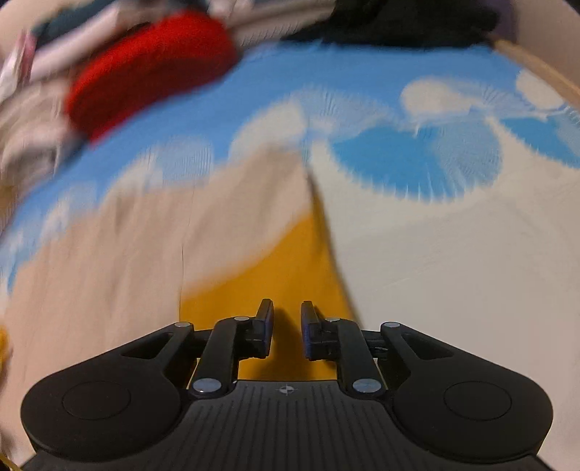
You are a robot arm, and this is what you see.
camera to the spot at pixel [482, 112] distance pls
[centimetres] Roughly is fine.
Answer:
33 centimetres.
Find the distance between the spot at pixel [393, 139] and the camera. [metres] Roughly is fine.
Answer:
0.33 metres.
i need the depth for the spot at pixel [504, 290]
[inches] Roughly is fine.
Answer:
7 inches.
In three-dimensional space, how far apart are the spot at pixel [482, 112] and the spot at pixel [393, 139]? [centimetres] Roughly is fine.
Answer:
20 centimetres.
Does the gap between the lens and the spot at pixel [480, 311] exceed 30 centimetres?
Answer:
No.
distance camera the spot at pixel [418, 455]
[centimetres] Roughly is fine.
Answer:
3 centimetres.
